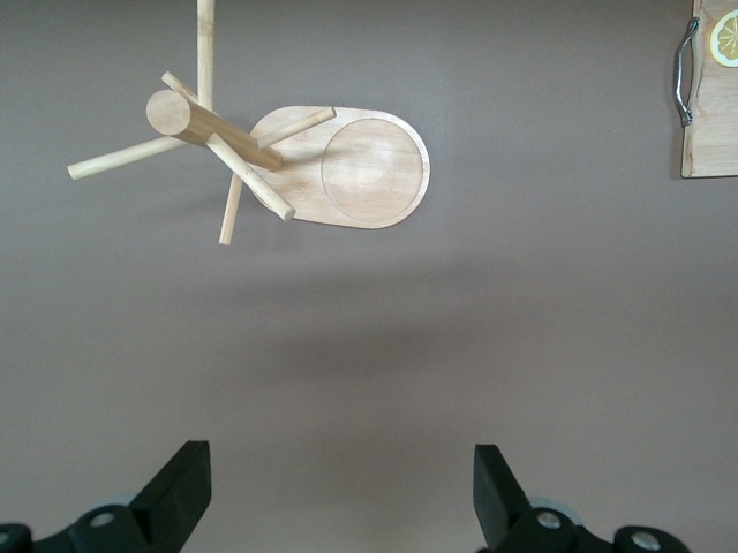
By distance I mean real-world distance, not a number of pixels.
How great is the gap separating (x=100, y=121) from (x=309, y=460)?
1.612ft

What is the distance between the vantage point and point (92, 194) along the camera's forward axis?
529 millimetres

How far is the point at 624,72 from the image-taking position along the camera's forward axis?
52.0 cm

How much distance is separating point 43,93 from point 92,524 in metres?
0.582

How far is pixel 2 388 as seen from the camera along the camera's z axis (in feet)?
1.862

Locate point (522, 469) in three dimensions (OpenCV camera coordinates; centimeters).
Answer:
(20.5, 25.7, 60.6)

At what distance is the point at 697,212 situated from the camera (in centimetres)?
55.1

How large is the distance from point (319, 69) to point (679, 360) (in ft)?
1.922

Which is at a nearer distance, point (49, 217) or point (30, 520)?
point (49, 217)

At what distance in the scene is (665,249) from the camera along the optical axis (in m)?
0.558

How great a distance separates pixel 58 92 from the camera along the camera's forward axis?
1.669 feet

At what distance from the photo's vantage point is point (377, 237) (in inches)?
21.51

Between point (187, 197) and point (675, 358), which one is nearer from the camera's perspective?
point (187, 197)

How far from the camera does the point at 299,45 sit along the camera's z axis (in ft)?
1.662

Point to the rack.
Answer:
(369, 173)

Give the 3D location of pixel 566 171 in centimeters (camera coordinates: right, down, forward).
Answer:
(23.5, -13.4, 53.8)

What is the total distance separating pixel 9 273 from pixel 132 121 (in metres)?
0.243
